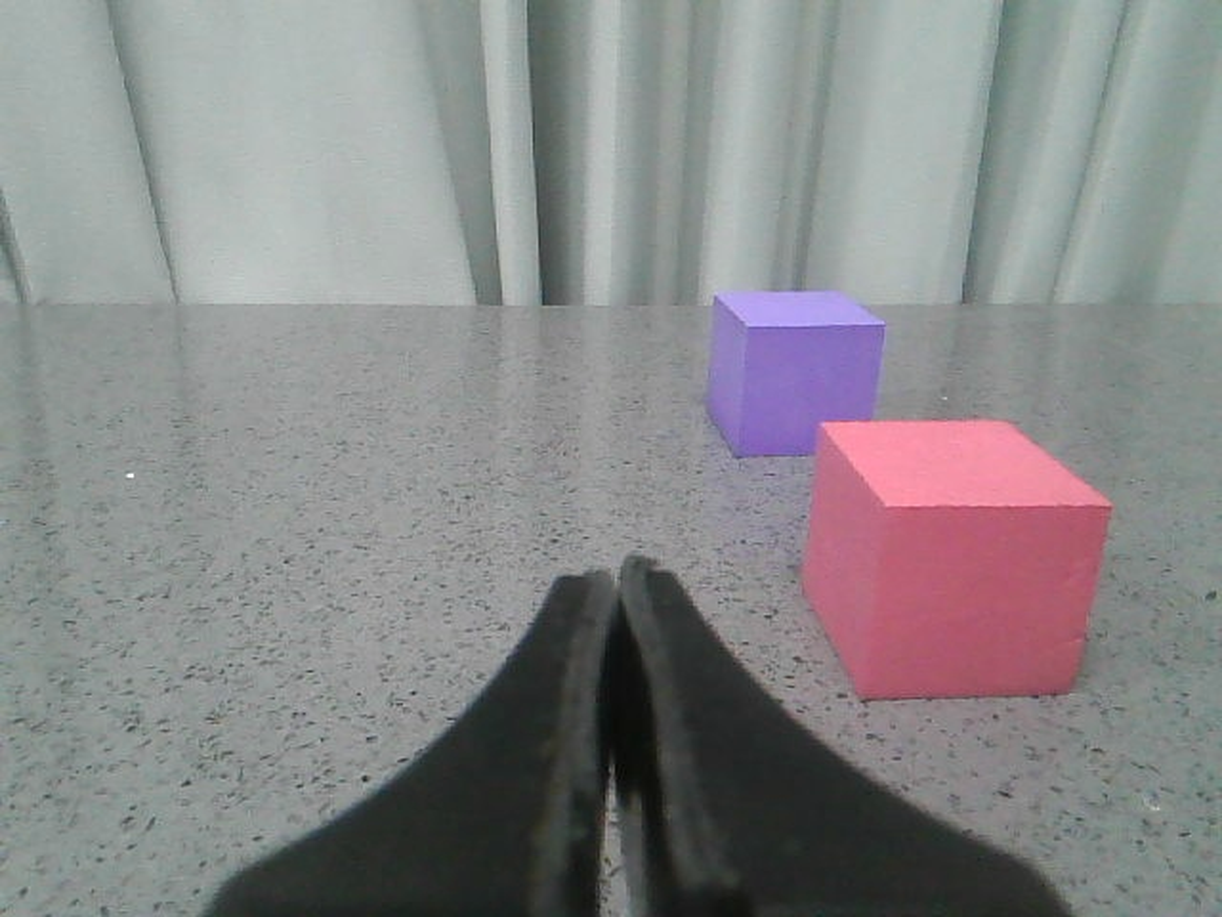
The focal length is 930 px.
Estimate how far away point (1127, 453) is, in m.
0.426
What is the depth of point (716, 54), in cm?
63.2
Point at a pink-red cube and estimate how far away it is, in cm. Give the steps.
Position in the image: (951, 562)
Edge pixels: (804, 559), (1100, 559)
Apparent size = 1100 - 804 = 296 px
Physical size ≈ 8.5 cm
Depth = focal length × physical size / apparent size = 930 × 8.5 / 296 = 26.7 cm
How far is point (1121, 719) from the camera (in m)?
0.252
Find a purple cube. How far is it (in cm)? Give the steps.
Position in the image: (795, 362)
Edge pixels: (709, 374), (879, 374)
Apparent size = 879 - 709 = 170 px
Physical size ≈ 7.9 cm
Depth = focal length × physical size / apparent size = 930 × 7.9 / 170 = 43.2 cm
